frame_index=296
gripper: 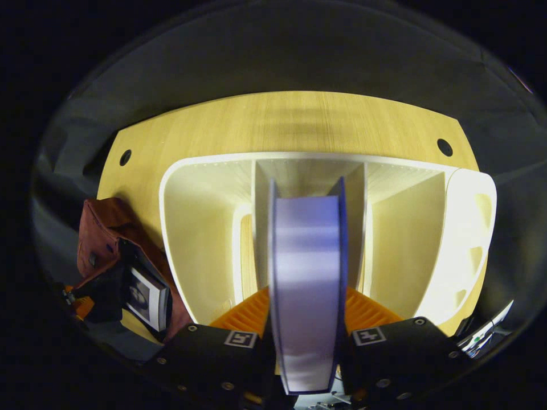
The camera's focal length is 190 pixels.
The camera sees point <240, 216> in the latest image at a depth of thirty-two centimetres.
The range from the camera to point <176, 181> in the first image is eighteen centimetres.
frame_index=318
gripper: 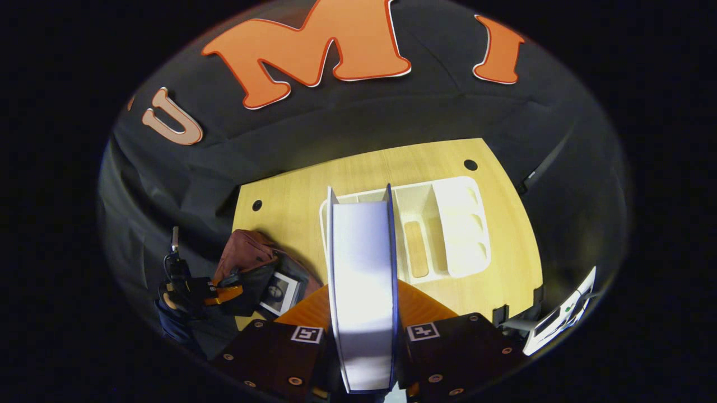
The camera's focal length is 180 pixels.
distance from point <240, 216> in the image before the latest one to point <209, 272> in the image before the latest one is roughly twelve centimetres
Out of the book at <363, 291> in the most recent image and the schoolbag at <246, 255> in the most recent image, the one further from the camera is the schoolbag.
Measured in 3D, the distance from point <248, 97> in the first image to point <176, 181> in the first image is thirty-three centimetres.
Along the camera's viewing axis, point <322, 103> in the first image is thirty-four centimetres out.
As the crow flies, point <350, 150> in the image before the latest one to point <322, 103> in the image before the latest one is fourteen centimetres.
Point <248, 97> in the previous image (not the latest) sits thirty-seven centimetres from the camera.
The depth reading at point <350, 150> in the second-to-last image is thirty-one centimetres.
